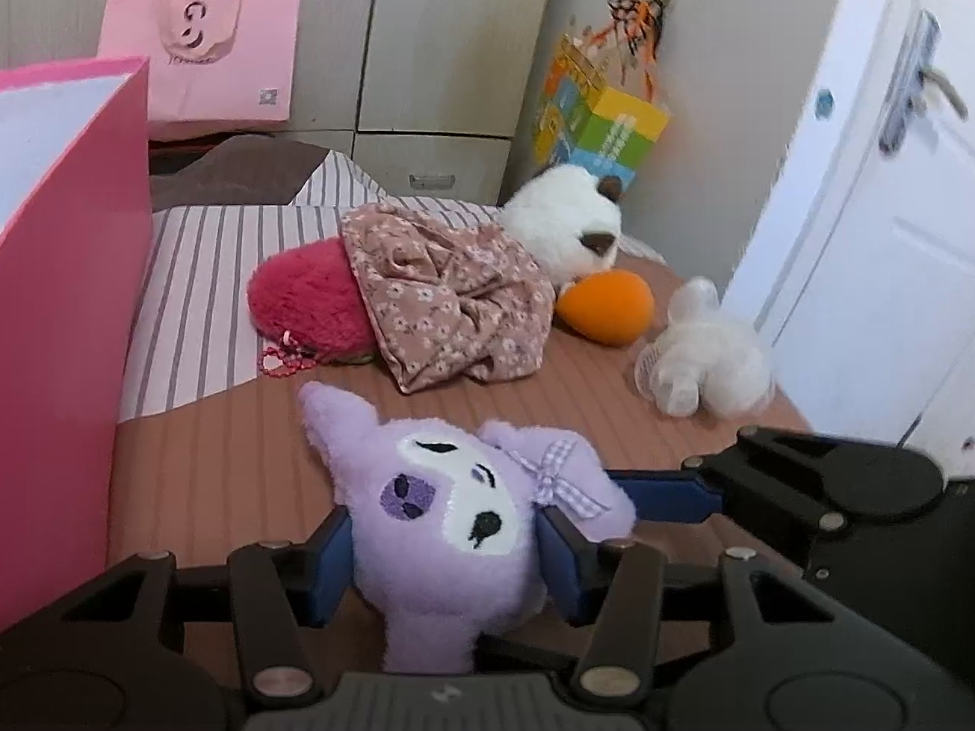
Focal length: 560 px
> Real dimensions only: which is smaller, the pink paper bag seen at x=214, y=35 or the orange ball seen at x=608, y=308?
a) the orange ball
b) the pink paper bag
a) the orange ball
> The pink paper bag seen at x=214, y=35 stays where it is. Does the white bear toy seen at x=707, y=359 need to be moved left or right to reach it?
a) right
b) left
b) left
> Which direction, right or left, would a robot push the white bear toy seen at x=707, y=359 to get it to the purple plush toy seen at x=438, y=504?
a) left
b) right
a) left
